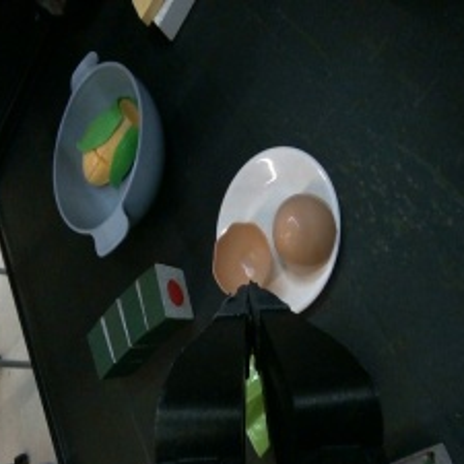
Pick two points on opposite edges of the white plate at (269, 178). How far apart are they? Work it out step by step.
Actual size ≈ 10.3 cm
Edge pixels: (240, 173), (333, 266)
Size in the image = √((333 − 240)² + (266 − 173)²) = 132 px
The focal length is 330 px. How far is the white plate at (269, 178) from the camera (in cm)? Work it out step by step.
Depth = focal length × actual size / size in the image = 330 × 10.3 / 132 = 25.8 cm
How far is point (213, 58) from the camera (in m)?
0.343
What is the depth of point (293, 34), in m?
0.293
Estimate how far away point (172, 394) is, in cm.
7.5
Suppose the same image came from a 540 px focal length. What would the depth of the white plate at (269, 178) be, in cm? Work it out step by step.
Depth = focal length × actual size / size in the image = 540 × 10.3 / 132 = 42.1 cm
